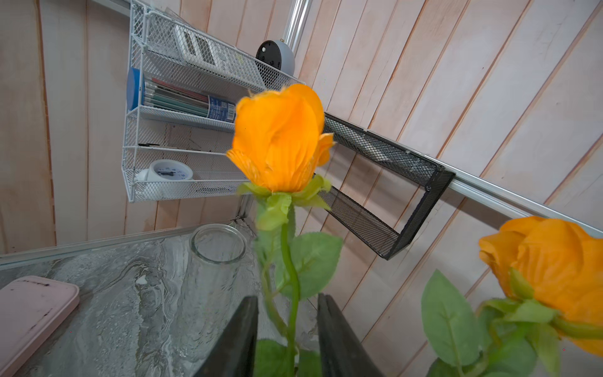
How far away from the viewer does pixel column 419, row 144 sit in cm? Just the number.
41.0
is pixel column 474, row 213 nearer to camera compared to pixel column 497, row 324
nope
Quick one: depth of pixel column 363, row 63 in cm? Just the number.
48.6
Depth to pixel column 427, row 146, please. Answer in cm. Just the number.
40.0
